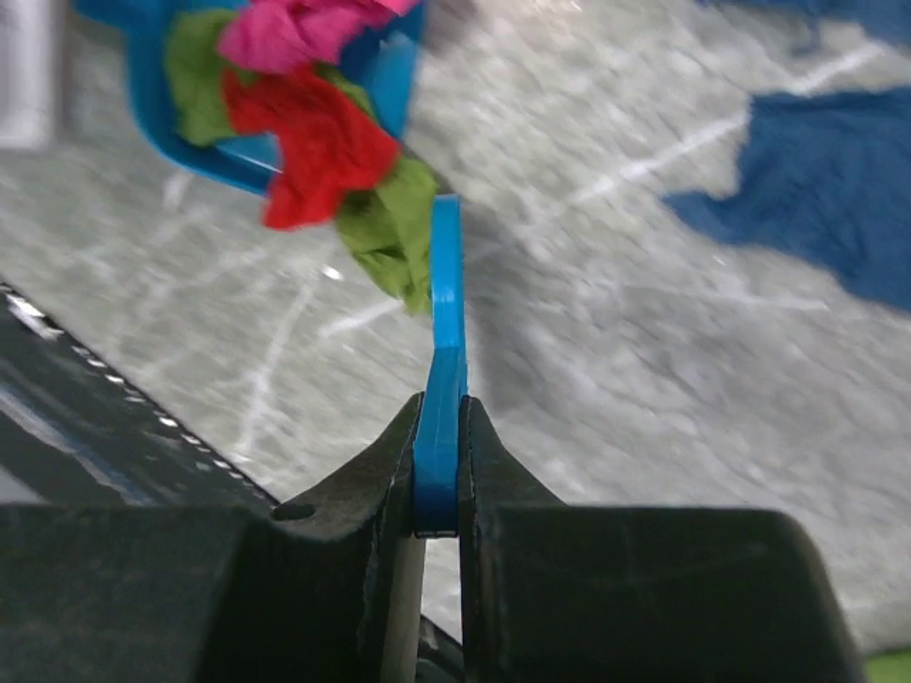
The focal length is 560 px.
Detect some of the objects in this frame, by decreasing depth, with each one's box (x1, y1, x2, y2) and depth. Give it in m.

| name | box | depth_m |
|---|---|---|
| green cloth | [320, 67, 440, 314] | 0.238 |
| green cloth | [164, 9, 253, 147] | 0.232 |
| blue plastic basket | [77, 0, 467, 536] | 0.225 |
| red cloth | [222, 64, 399, 231] | 0.216 |
| blue cloth | [665, 87, 911, 312] | 0.208 |

